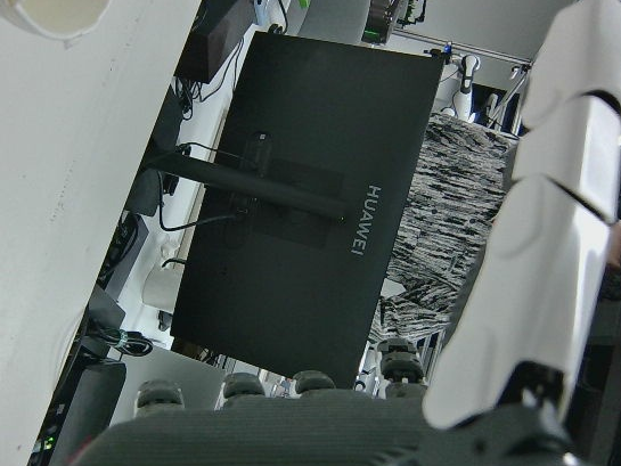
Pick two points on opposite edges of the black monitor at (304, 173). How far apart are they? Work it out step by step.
Actual size ≈ 52.5 cm
Endpoints: (253, 364), (340, 44)
Size in the image = √((340 - 253)² + (364 - 44)²) = 332 px
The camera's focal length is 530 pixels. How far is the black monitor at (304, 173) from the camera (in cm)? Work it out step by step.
Depth = focal length × actual size / size in the image = 530 × 52.5 / 332 = 83.8 cm
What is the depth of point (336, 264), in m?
0.802
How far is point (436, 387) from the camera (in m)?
0.089
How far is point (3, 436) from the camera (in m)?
0.539
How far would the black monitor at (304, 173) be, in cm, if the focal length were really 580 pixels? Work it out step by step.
Depth = focal length × actual size / size in the image = 580 × 52.5 / 332 = 91.7 cm
